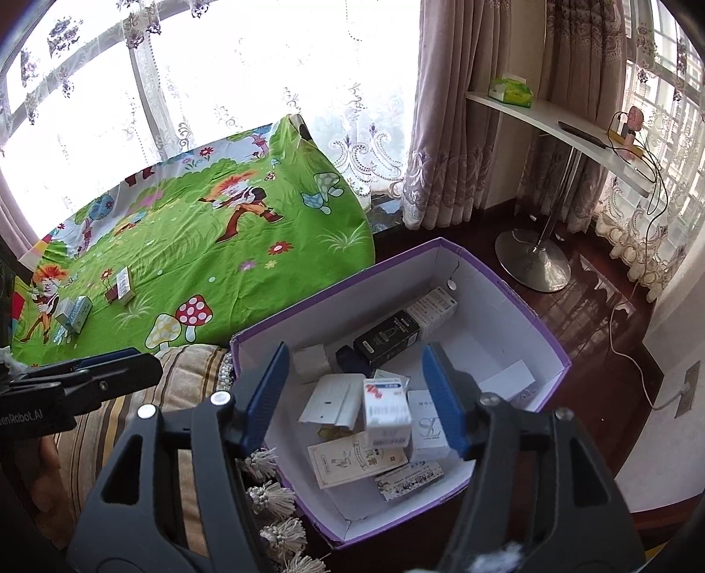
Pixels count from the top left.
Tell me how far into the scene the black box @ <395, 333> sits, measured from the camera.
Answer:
34.8 centimetres
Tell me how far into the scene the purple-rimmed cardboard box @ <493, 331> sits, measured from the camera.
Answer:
33.3 centimetres
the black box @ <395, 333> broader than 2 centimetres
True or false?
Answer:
true
